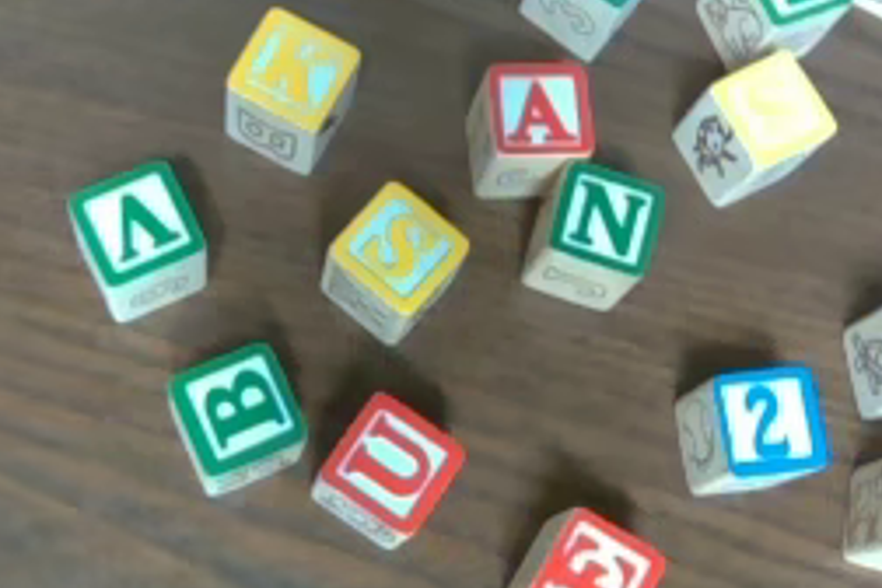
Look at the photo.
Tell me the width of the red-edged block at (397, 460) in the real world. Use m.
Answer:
0.030 metres
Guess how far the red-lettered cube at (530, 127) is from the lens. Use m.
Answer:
0.329 metres
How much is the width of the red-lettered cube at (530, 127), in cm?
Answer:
3.7 centimetres
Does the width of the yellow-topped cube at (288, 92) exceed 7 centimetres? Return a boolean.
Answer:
false
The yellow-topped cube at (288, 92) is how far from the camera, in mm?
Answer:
325 millimetres
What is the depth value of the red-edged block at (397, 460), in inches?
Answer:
12.1 inches
